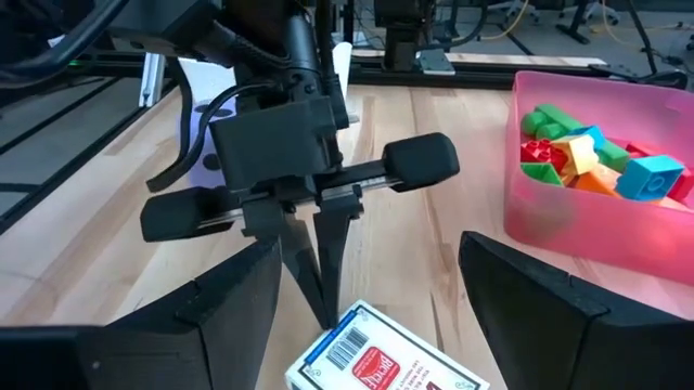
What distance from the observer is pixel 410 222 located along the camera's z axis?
0.322 metres

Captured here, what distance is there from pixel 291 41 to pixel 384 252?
17.8 cm

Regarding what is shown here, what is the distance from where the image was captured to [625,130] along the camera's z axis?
432mm

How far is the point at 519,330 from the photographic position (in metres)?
0.077

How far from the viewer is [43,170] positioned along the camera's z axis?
6.219 ft

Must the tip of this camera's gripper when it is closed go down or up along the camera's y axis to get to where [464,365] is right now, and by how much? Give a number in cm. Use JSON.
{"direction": "down", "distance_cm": 9.0}

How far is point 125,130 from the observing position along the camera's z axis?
453mm

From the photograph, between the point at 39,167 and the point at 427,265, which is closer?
the point at 427,265

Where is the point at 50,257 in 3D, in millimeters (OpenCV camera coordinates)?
(-240, 51, 286)

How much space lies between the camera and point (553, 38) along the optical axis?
3.480 m

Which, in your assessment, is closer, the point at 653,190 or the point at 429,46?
the point at 653,190

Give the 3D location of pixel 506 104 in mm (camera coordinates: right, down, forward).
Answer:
(240, -133, 520)

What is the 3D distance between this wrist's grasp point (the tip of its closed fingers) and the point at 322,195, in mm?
106

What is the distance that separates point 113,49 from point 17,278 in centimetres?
52.6

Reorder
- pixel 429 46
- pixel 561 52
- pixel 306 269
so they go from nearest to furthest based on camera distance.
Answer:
pixel 306 269 < pixel 429 46 < pixel 561 52

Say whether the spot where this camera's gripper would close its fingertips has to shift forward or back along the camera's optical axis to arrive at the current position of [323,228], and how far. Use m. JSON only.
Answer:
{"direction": "forward", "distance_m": 0.108}

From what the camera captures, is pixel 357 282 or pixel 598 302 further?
pixel 357 282

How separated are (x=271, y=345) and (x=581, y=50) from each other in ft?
12.984

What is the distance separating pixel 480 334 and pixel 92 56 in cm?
74.2

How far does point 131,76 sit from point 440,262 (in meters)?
0.605

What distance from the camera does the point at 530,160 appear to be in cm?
33.1

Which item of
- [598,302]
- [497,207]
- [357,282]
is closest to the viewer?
[598,302]

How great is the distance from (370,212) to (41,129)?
109.47 inches

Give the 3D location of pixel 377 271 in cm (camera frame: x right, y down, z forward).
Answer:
(2.6, 6.0, 27.9)

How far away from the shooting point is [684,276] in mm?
267

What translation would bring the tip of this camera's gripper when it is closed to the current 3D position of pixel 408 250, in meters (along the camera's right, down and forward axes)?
(0.043, 0.029, 0.187)

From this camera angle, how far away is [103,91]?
270.5 cm
